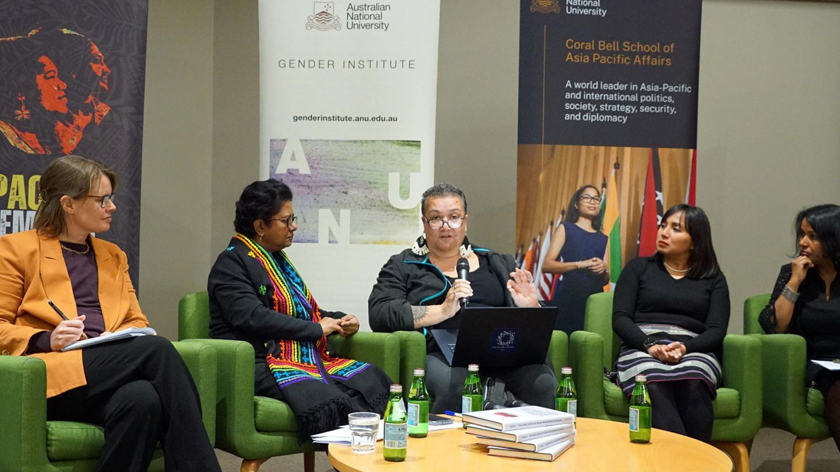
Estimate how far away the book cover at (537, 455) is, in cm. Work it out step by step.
Endpoints: (487, 453), (573, 445)
Physical size ≈ 24.9 cm
Size in pixels = √((573 - 487)² + (453 - 445)²) = 86 px
Focal length ≈ 840 px
Depth = focal length × physical size / size in pixels = 840 × 24.9 / 86 = 243.2 cm
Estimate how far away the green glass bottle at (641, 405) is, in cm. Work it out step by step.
Endpoints: (640, 374), (639, 443)
Physical size ≈ 22.0 cm
Size in pixels = √((640 - 639)² + (443 - 374)²) = 69 px
Depth = focal length × physical size / size in pixels = 840 × 22.0 / 69 = 267.8 cm
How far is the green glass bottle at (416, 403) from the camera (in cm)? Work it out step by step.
Endpoints: (418, 368), (418, 437)
Physical size ≈ 22.1 cm
Size in pixels = 437 - 368 = 69 px
Depth = focal length × physical size / size in pixels = 840 × 22.1 / 69 = 269.0 cm
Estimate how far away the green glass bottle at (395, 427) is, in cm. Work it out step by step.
Endpoints: (396, 384), (395, 461)
Physical size ≈ 21.9 cm
Size in pixels = √((396 - 395)² + (461 - 384)²) = 77 px
Depth = focal length × physical size / size in pixels = 840 × 21.9 / 77 = 238.9 cm
